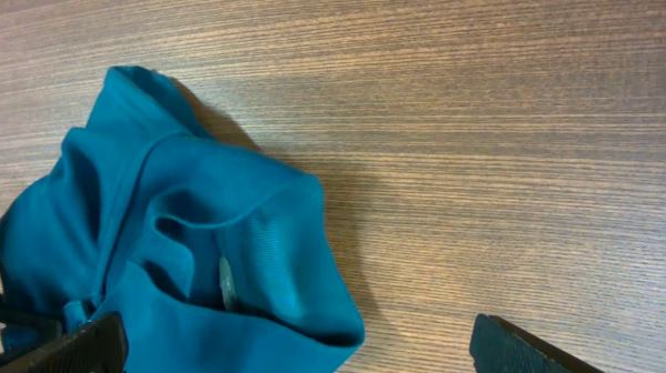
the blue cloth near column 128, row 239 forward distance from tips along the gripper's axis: 114 millimeters.
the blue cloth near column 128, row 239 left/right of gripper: Left.
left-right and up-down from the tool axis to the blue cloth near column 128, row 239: Left: 108 millimeters; down: 41 millimeters.
